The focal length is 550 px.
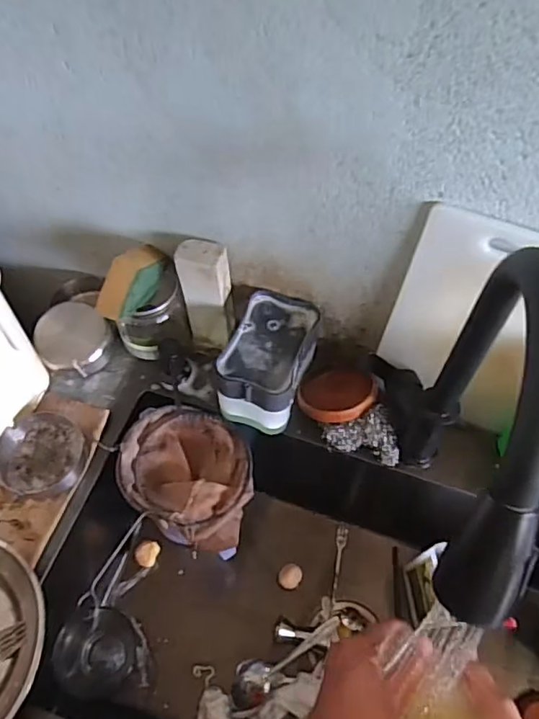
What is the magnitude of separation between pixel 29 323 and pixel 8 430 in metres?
0.157

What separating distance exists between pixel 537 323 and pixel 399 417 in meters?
0.366

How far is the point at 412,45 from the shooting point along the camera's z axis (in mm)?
391

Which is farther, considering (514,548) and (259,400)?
(259,400)

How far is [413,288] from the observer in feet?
1.848

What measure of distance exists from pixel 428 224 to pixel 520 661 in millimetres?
656

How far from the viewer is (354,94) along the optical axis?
1.420 feet

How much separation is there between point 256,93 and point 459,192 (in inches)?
7.58

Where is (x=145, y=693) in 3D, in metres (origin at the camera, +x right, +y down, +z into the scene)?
(-0.163, 0.439, 0.725)

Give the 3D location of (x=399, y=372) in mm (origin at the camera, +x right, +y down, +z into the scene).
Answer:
(156, 15, 662)

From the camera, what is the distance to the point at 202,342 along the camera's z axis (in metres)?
0.757

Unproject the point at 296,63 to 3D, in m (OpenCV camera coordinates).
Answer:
(0.021, -0.230, 0.427)

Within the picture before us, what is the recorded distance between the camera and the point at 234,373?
2.022ft

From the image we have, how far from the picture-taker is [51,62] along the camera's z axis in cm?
50.8

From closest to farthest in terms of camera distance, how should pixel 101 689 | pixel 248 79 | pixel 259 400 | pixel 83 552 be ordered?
pixel 248 79 < pixel 259 400 < pixel 101 689 < pixel 83 552

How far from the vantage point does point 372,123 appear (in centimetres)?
44.9

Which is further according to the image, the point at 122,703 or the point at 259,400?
the point at 122,703

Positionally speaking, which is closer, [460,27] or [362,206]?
[460,27]

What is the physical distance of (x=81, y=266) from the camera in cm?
77.4

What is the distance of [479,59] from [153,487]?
532mm

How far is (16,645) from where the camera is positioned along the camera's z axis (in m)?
0.542

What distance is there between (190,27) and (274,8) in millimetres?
72

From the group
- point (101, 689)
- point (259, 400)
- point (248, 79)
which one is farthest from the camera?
point (101, 689)
